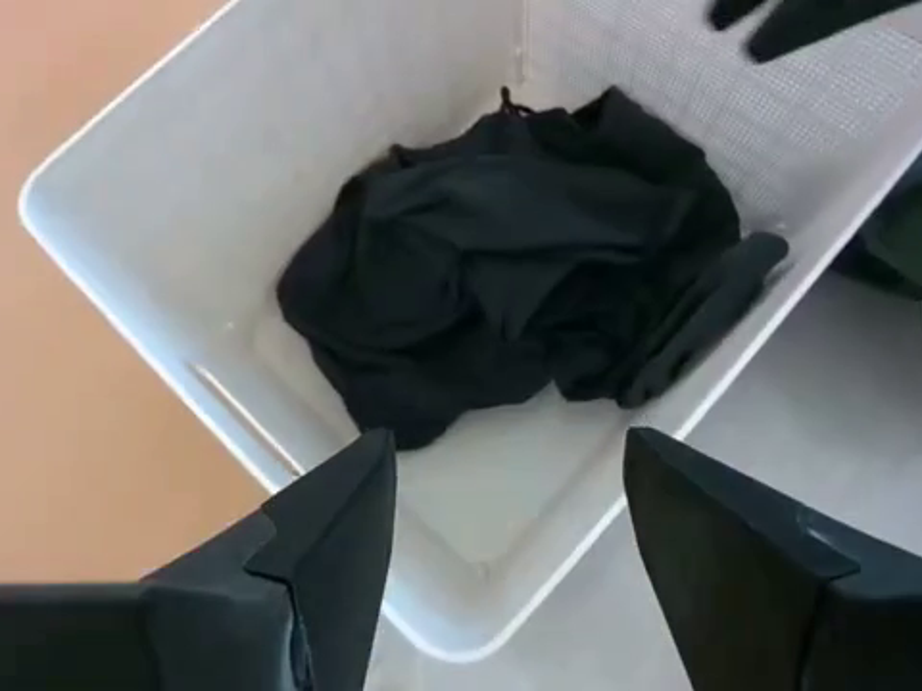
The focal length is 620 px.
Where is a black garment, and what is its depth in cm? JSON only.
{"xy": [525, 260], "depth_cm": 39.8}
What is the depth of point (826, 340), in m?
0.467
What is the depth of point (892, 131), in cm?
31.7
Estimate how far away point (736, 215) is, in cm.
41.8
